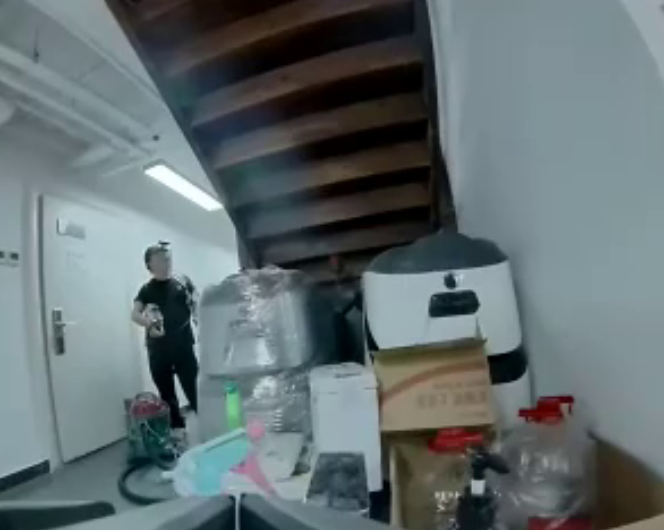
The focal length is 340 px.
> How far does the camera sit from the surface at (55, 492)?
The depth is 1.25m.
> Guess how far the surface at (248, 300) is from the lens.
Roughly 1.32m.
> Taking the surface at (363, 408) as the reference, how far behind it is the surface at (234, 322) in depth?
The gap is 0.45m.
> Depth reading at the surface at (463, 252)?
About 1.17m.
> Checking: how far is the surface at (388, 26) from my camera right now?
About 1.46m.
> Give the depth of the surface at (264, 293) relative to the camera.
1.33m.
